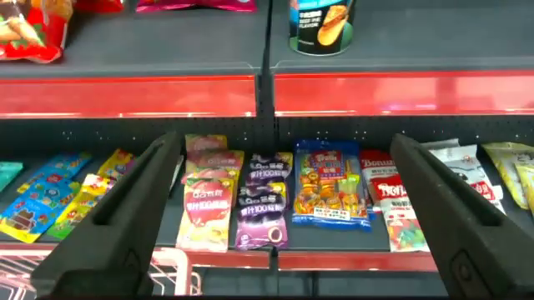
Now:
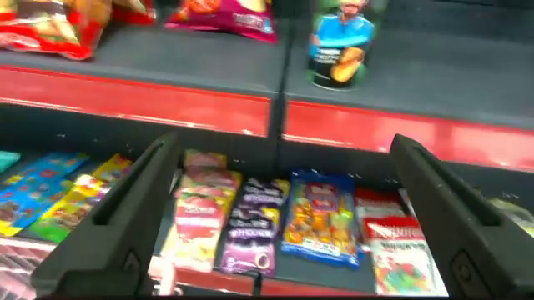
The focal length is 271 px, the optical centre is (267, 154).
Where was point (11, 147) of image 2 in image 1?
[12, 156]
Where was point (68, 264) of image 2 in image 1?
on the gripper
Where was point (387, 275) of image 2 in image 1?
[400, 232]
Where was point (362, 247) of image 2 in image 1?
[373, 209]
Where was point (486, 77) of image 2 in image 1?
[488, 15]
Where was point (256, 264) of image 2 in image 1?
[269, 238]
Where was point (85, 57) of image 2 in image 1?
[54, 59]
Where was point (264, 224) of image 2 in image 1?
[273, 199]
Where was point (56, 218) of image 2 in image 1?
[70, 220]
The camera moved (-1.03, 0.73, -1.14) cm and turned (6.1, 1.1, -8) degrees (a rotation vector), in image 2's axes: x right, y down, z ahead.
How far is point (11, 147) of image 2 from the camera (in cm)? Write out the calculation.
In image 1: (12, 156)
Lens distortion: small
Corrected for the turn = (12, 156) rotated by (-6.1, -1.1, 8) degrees = (2, 149)
Shift in x = 2 − 11 = -9 px, too small to triangulate
Estimated depth ≈ 75.0 cm
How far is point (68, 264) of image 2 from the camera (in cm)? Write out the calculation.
In image 1: it moves with the camera, so can't triangulate
Estimated depth ≈ 6.4 cm
